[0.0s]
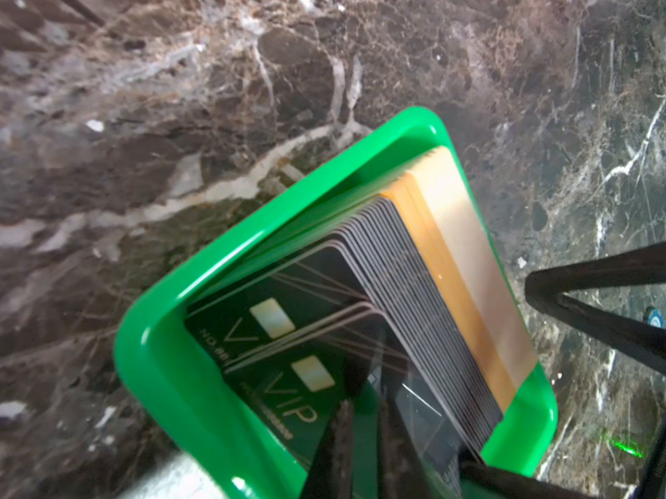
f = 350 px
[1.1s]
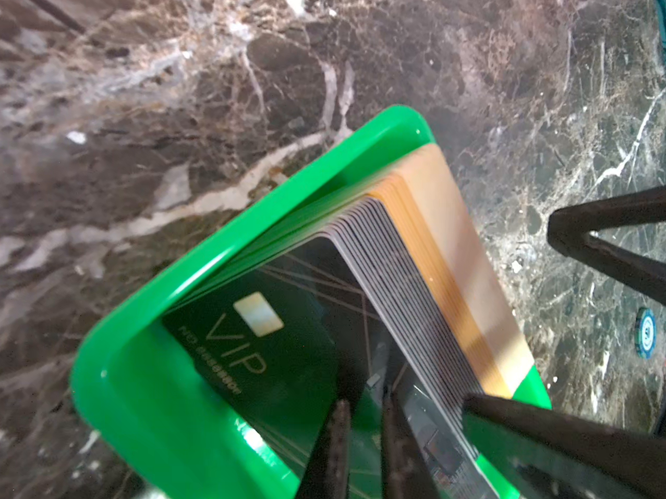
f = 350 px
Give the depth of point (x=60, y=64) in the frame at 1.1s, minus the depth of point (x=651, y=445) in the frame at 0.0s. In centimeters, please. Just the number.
-20.2

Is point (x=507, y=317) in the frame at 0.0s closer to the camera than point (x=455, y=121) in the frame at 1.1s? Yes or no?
yes

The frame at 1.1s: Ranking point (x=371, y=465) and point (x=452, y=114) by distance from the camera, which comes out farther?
point (x=452, y=114)

